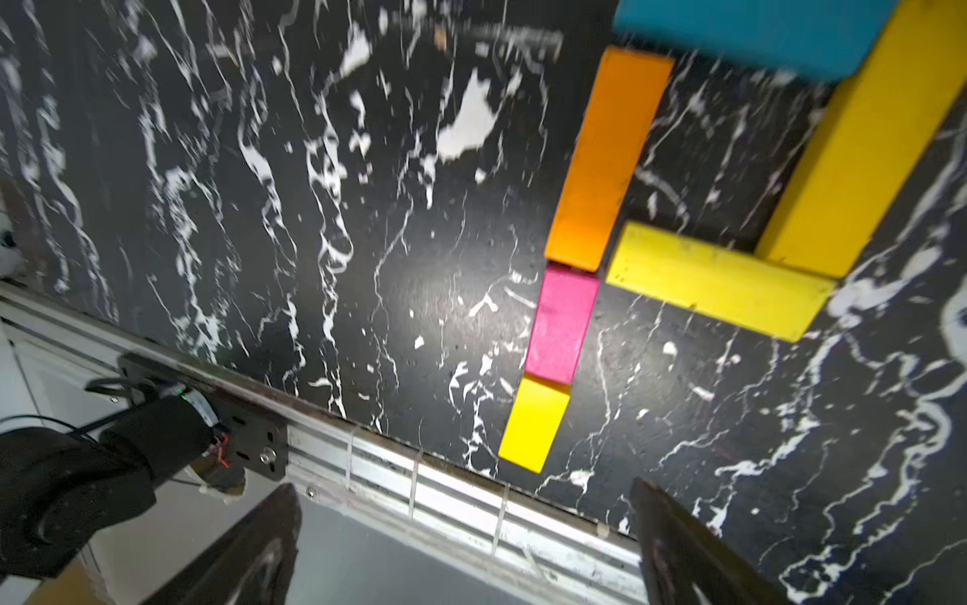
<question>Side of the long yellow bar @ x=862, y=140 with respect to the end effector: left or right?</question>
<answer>Right.</answer>
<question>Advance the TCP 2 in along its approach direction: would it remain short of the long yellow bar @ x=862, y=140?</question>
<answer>yes</answer>
